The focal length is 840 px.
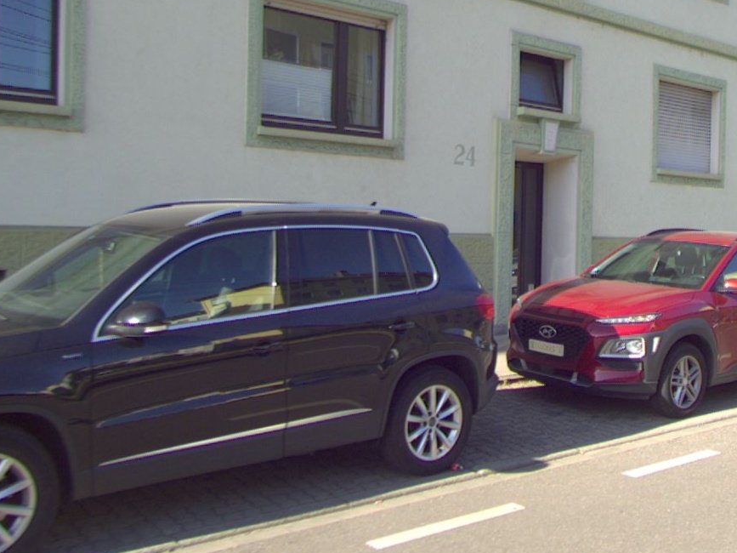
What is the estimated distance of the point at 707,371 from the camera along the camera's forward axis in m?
7.19

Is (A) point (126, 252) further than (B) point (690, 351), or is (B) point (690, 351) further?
(B) point (690, 351)

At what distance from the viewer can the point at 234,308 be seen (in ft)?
17.6

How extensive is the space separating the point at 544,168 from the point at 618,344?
5661 millimetres

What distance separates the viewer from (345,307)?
16.4 ft

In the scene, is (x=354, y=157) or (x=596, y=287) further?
(x=354, y=157)

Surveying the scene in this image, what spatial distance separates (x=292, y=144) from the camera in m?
9.45

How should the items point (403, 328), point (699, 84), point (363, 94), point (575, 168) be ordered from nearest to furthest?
1. point (403, 328)
2. point (363, 94)
3. point (575, 168)
4. point (699, 84)

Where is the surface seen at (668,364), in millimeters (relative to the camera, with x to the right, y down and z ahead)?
(2513, 712, 6861)

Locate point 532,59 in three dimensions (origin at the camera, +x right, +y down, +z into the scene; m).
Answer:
(2.37, -2.99, 11.83)

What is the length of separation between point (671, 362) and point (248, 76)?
5210 mm

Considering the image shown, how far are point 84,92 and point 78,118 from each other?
25cm

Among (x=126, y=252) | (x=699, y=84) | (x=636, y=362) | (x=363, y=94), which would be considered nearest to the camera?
(x=126, y=252)

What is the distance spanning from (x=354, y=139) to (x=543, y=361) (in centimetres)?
375

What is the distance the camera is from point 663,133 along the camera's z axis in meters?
13.4

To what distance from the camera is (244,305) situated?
5.37 metres

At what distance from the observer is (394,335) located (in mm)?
5228

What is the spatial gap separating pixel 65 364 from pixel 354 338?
158cm

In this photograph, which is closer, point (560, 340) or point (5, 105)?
point (560, 340)

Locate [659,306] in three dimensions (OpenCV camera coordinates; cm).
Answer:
(244, 25, 688)

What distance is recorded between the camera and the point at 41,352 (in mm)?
4077

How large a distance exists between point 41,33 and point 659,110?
29.8 feet

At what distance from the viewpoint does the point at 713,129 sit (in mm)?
14075
